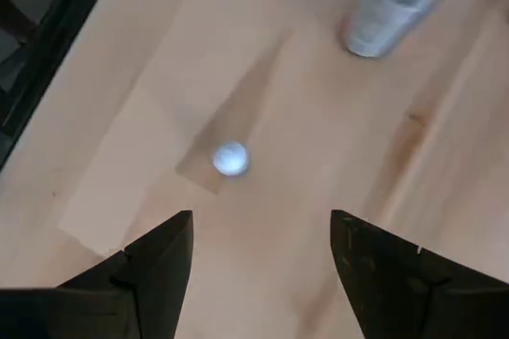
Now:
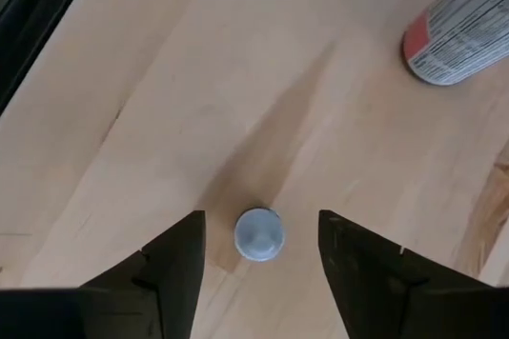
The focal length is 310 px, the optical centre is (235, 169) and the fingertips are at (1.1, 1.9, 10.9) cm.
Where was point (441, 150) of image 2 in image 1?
[367, 105]
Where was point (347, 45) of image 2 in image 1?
[298, 32]
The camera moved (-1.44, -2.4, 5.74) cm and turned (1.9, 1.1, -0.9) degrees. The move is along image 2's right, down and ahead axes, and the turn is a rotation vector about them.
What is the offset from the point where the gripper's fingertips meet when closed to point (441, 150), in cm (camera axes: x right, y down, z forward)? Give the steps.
Match in image 1: (367, 105)
Lens distortion: small
With the camera's turn undone = (367, 105) rotated by (-1.9, -1.1, 0.9) degrees = (360, 118)
Shift in x = 360 - 441 = -81 px
Pixels from centre = 360 - 235 = 125 px
Depth = (focal length * move right - pixels from centre * move ahead) / shift = (310 * (-1.44) - 125 * 5.74) / (-81) = (-446.4 - 717.5) / (-81) = -1163.9 / (-81) = 14.4 cm
Right of the camera = (x - centre x) * depth / focal length = (441 - 235) * 14.4 / 310 = 9.6 cm
Down from the camera = (y - centre y) * depth / focal length = (150 - 169) * 14.4 / 310 = -0.9 cm
Offset = (right, down, depth) - fingertips = (9.6, -0.9, 14.4) - (1.1, 1.9, 10.9) = (8.5, -2.8, 3.5) cm
Between the fingers? no
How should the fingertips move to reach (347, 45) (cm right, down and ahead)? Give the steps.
Match in image 1: (298, 32)
Lens distortion: small
With the camera's turn undone = (298, 32) rotated by (-1.9, -1.1, 0.9) degrees = (293, 46)
Shift in x = 293 - 347 = -54 px
Pixels from centre = 293 - 235 = 58 px
Depth = (focal length * move right - pixels from centre * move ahead) / shift = (310 * (-1.44) - 58 * 5.74) / (-54) = (-446.4 - 332.92) / (-54) = -779.32 / (-54) = 14.4 cm
Right of the camera = (x - centre x) * depth / focal length = (347 - 235) * 14.4 / 310 = 5.2 cm
Down from the camera = (y - centre y) * depth / focal length = (45 - 169) * 14.4 / 310 = -5.8 cm
Offset = (right, down, depth) - fingertips = (5.2, -5.8, 14.4) - (1.1, 1.9, 10.9) = (4.1, -7.7, 3.5) cm
Between the fingers? no
